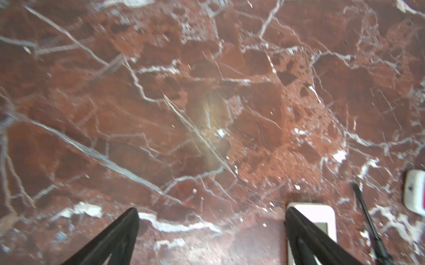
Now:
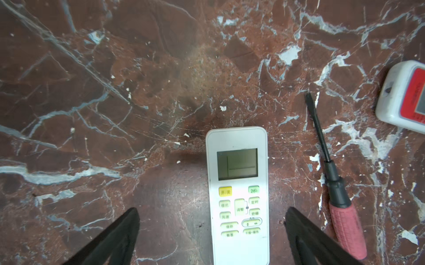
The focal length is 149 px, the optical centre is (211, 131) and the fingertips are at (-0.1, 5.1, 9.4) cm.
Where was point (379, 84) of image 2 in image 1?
[402, 182]
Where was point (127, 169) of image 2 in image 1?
[227, 226]
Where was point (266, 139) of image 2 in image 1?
[334, 216]
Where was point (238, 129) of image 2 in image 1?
[312, 205]
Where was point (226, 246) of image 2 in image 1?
out of view
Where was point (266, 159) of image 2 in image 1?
[335, 233]
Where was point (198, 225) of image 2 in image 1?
out of view
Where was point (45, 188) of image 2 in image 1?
[165, 235]
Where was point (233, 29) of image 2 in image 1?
[304, 137]
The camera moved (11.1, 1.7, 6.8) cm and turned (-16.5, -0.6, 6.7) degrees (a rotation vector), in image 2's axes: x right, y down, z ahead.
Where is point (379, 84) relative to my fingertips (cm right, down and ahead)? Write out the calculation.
Match in image 1: (402, 182)
Lens distortion: small, but non-square pixels can throw off triangulation
Depth by eye: about 15.0 cm
Right of the camera: about 16.9 cm
Down from the camera: about -4.4 cm
Offset = (right, down, depth) - fingertips = (16.9, -4.4, 15.0) - (-0.1, 5.1, 9.4) = (17.0, -9.5, 5.6) cm
Is that point where the fingertips would close? no
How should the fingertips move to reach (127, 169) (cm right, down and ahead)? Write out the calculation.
Match in image 1: (227, 226)
Lens distortion: small
Corrected for the turn = (227, 226) rotated by (16.5, 0.6, -6.7) degrees = (234, 172)
Shift in x = 234 - 127 = 107 px
Pixels from centre = 234 - 211 = 23 px
Depth = (focal length * move right - pixels from centre * move ahead) / shift = (149 * 11.1 - 23 * 6.8) / 107 = (1653.9 - 156.4) / 107 = 1497.5 / 107 = 14.0 cm
Right of the camera: about -8.0 cm
Down from the camera: about 3.3 cm
Offset = (right, down, depth) - fingertips = (-8.0, 3.3, 14.0) - (-0.1, 5.1, 9.4) = (-7.9, -1.8, 4.6) cm
Is that point where the fingertips would close? no
